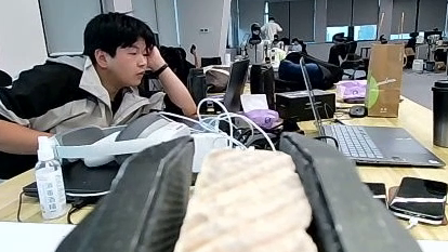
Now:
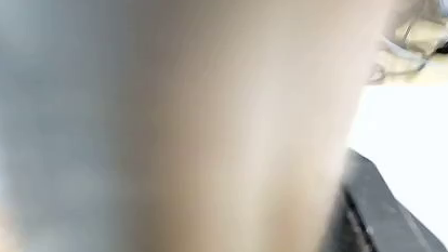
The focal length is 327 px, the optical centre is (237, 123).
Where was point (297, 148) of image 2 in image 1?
out of view
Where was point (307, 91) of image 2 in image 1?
out of view
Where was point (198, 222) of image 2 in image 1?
out of view
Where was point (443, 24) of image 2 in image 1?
hidden
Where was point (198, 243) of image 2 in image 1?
out of view
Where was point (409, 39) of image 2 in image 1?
hidden
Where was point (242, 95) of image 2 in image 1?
out of view
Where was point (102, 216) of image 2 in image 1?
out of view
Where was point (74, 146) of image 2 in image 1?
out of view
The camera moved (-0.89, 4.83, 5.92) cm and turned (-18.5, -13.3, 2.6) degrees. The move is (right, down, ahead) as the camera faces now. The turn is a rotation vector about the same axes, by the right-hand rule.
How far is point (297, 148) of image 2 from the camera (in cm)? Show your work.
Same point in image 1: out of view, so can't triangulate
Estimated depth ~ 4.3 cm
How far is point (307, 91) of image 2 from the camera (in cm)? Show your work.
Same point in image 1: out of view, so can't triangulate
Estimated depth ~ 4.0 cm
